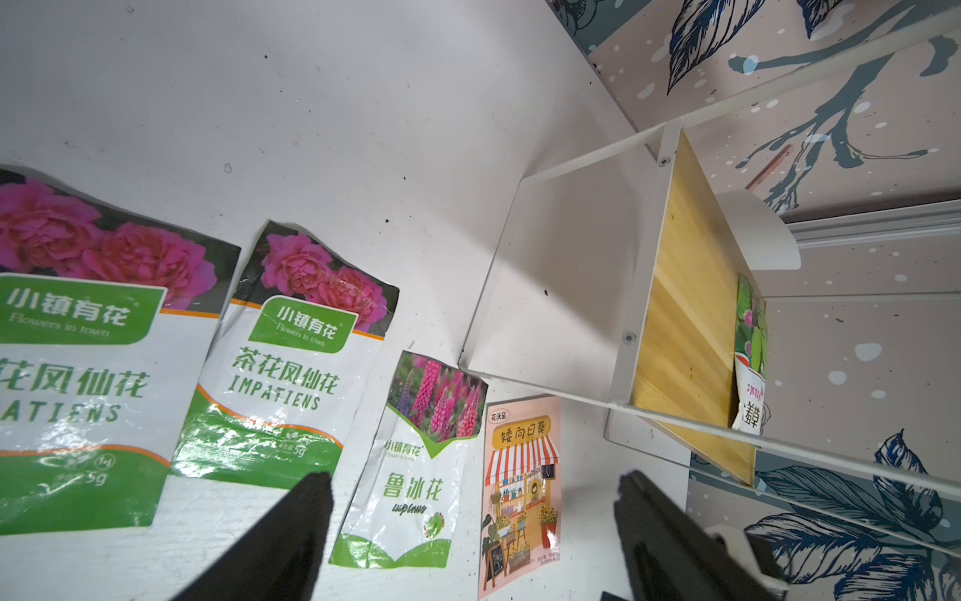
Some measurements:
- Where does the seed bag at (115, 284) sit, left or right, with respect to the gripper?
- I'm going with left.
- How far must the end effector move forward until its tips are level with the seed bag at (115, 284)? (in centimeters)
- The seed bag at (115, 284): 9.4 cm.
